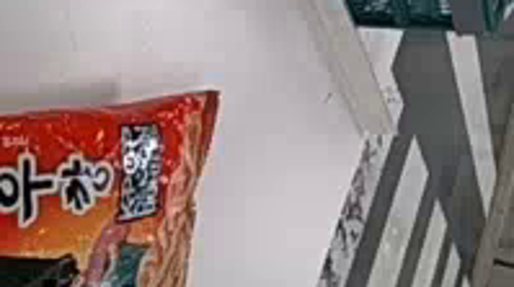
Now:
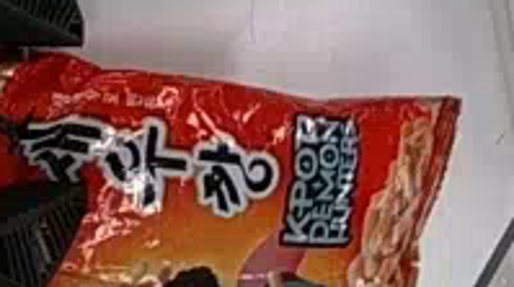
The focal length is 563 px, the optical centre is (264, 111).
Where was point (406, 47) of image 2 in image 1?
[220, 34]
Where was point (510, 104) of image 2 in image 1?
[329, 68]
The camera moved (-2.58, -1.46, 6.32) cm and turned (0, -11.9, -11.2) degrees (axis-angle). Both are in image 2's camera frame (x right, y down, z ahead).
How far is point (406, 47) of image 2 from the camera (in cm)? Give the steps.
In image 1: (220, 34)
Lens distortion: small
Corrected for the turn = (220, 34) rotated by (0, 11.9, 11.2) degrees = (353, 38)
Disparity in x = 353 - 406 = -53 px
Pixels from centre = 353 - 264 = 89 px
Depth = (focal length · move right - pixels from centre · move ahead) / disparity = (563 · (-2.58) - 89 · 6.32) / (-53) = (-1452.54 - 562.48) / (-53) = -2015.02 / (-53) = 38.0 cm
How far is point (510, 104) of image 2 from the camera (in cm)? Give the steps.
In image 1: (329, 68)
Lens distortion: small
Corrected for the turn = (329, 68) rotated by (0, 11.9, 11.2) degrees = (459, 92)
Disparity in x = 459 - 510 = -51 px
Pixels from centre = 459 - 264 = 195 px
Depth = (focal length · move right - pixels from centre · move ahead) / disparity = (563 · (-2.58) - 195 · 6.32) / (-51) = (-1452.54 - 1232.4) / (-51) = -2684.94 / (-51) = 52.6 cm
